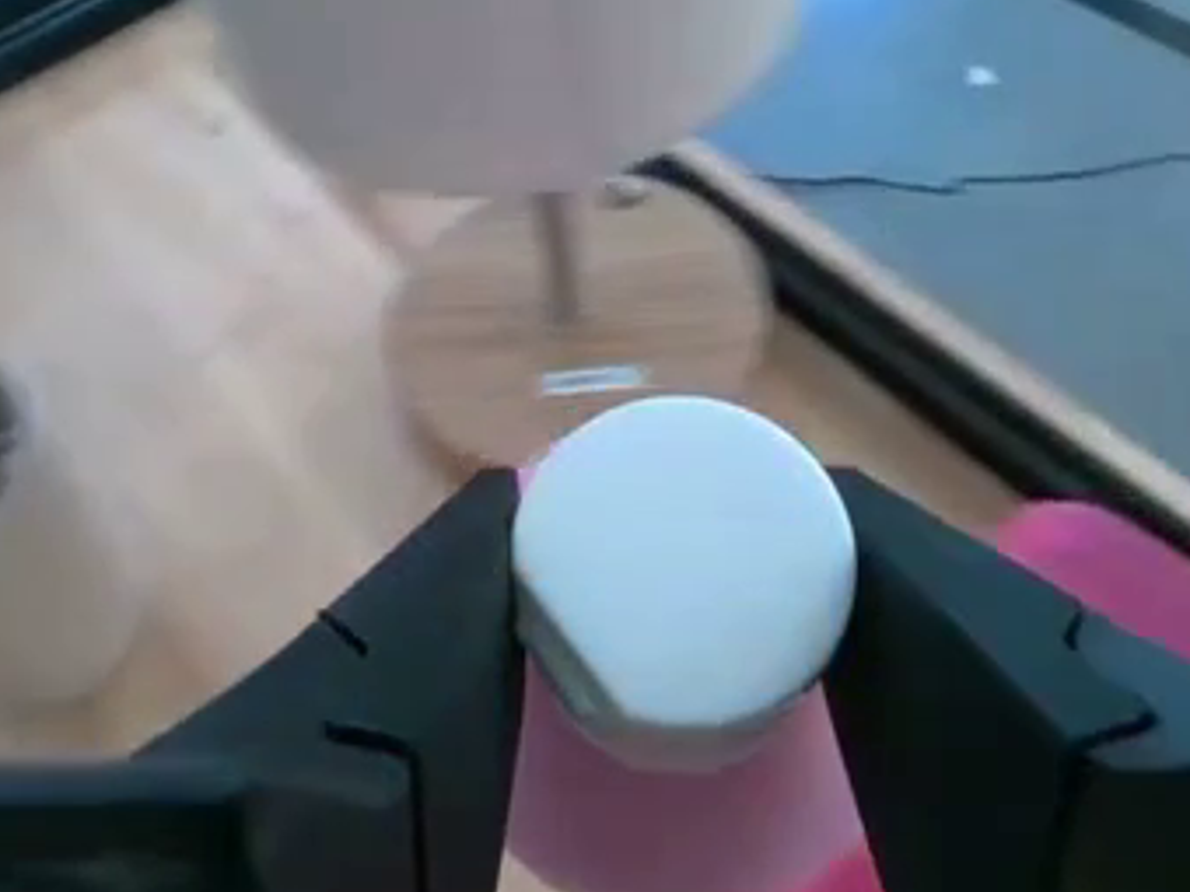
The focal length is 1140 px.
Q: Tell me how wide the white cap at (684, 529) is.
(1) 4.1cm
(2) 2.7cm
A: (2) 2.7cm
